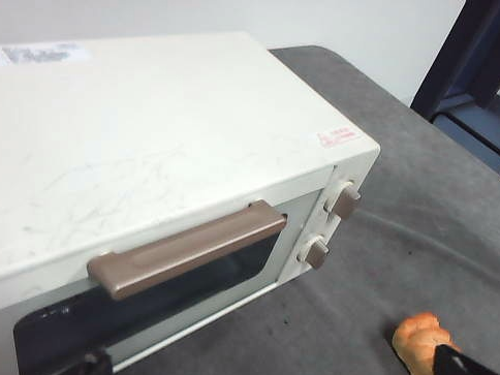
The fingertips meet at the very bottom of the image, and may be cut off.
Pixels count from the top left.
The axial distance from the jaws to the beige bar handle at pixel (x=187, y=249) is 0.162 m.
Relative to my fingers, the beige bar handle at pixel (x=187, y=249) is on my left.
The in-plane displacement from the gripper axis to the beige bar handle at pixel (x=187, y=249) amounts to 0.054 m left and 0.029 m down.
